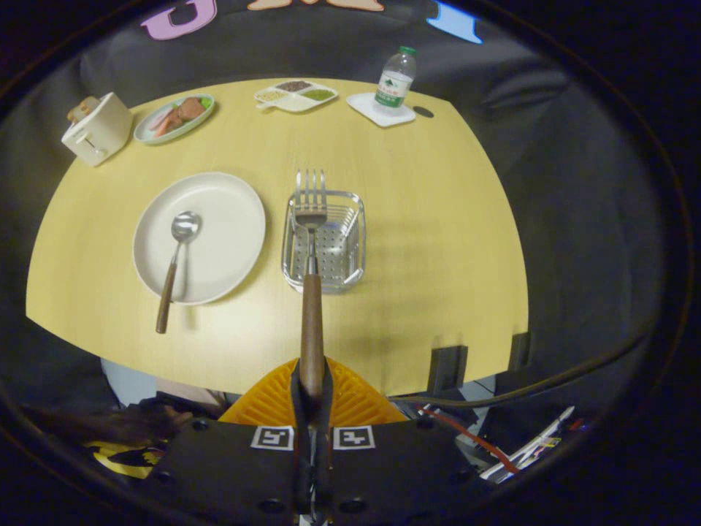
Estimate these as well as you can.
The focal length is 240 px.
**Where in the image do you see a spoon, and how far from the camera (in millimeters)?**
(176, 263), 247 mm

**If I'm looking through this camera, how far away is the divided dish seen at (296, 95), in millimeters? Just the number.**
407

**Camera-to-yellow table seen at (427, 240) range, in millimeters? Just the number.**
346

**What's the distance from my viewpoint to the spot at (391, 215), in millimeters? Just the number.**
348

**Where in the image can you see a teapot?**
can't see any teapot

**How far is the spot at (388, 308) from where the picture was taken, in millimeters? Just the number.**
303

